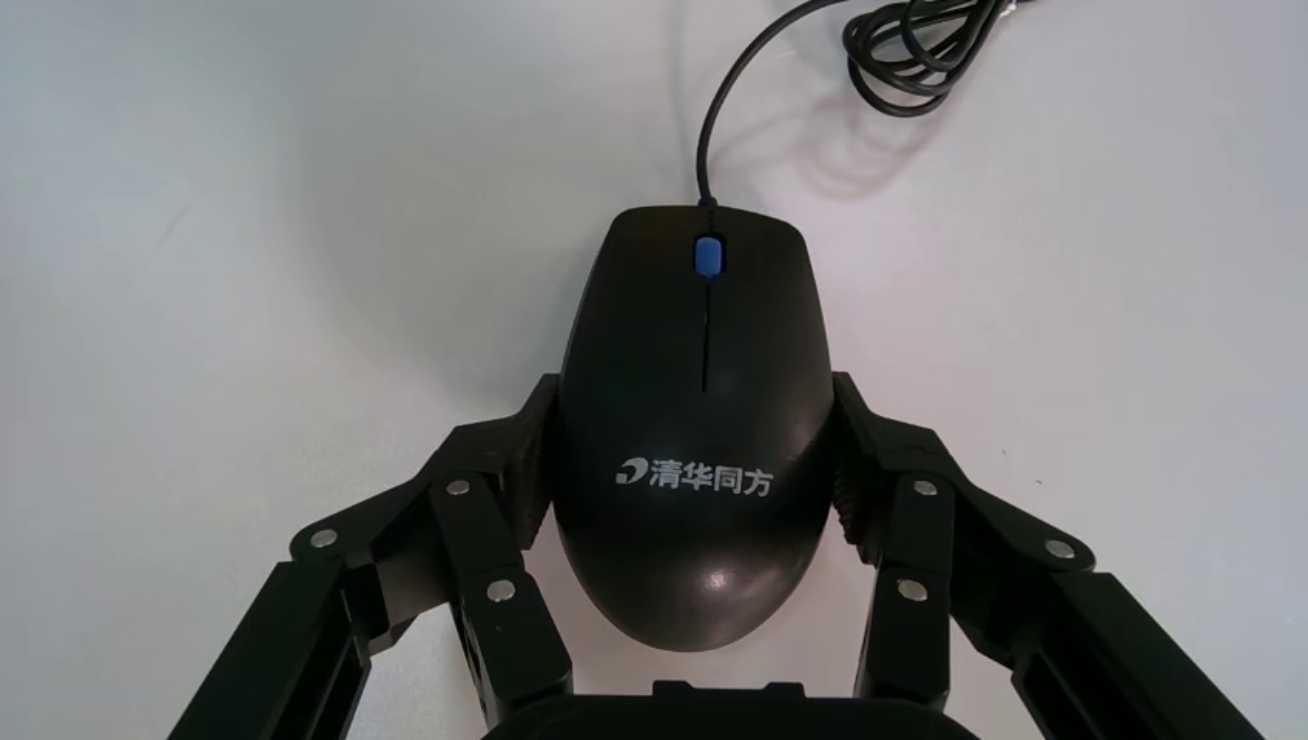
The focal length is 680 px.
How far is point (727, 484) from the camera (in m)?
0.12
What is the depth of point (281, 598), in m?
0.09
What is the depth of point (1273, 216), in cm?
19.4
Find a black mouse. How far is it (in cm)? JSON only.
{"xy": [693, 497], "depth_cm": 12.1}
